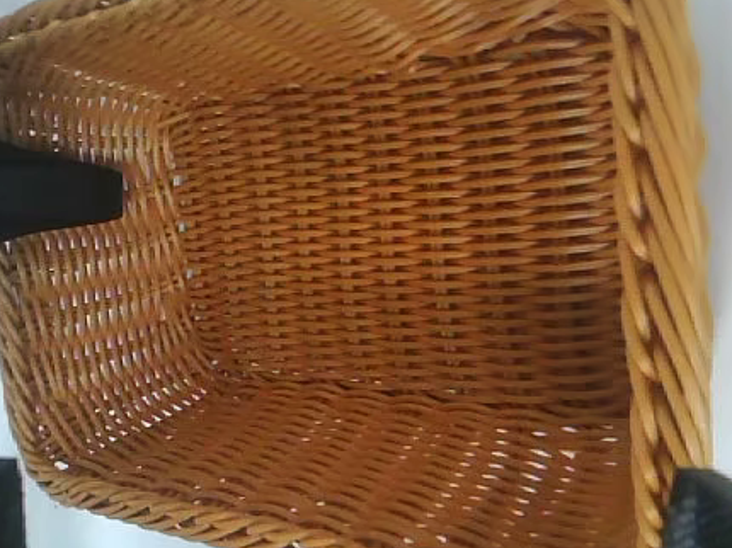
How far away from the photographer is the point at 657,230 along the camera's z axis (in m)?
0.177

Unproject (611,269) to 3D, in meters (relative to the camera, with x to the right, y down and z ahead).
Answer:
(0.076, -0.001, 0.273)

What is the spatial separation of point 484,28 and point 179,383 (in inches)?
8.21

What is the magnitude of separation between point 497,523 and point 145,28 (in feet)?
0.629

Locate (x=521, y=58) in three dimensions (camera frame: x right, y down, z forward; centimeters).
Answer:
(5.0, -6.9, 28.2)

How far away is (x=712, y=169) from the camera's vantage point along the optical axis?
25.6cm

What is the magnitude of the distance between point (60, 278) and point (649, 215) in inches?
10.44

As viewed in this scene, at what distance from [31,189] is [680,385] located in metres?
0.244

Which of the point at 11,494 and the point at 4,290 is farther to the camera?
the point at 4,290

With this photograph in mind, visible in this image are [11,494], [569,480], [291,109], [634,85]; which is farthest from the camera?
[291,109]

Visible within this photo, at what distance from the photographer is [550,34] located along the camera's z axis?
27.5cm

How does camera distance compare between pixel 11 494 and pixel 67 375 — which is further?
pixel 67 375

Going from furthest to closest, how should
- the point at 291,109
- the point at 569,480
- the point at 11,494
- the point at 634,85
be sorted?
the point at 291,109 → the point at 569,480 → the point at 634,85 → the point at 11,494

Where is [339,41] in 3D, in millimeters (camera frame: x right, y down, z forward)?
(-9, -78, 294)

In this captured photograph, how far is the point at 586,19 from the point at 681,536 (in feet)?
0.621

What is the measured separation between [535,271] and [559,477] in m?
0.067

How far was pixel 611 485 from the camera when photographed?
0.824 feet

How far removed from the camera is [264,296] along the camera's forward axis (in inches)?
14.47

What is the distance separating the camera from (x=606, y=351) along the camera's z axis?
0.277 meters

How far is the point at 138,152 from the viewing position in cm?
38.5

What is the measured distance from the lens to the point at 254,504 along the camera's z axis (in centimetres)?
29.1

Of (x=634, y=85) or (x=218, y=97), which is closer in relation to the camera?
(x=634, y=85)

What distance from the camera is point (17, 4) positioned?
46.2 cm
